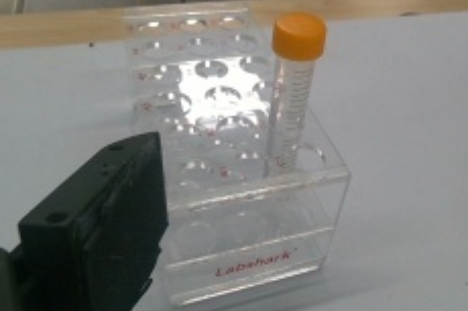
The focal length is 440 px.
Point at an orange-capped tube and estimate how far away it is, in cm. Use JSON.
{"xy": [298, 27], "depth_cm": 17.0}
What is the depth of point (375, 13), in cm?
51.2
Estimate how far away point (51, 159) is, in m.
0.267
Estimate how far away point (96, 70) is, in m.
0.339
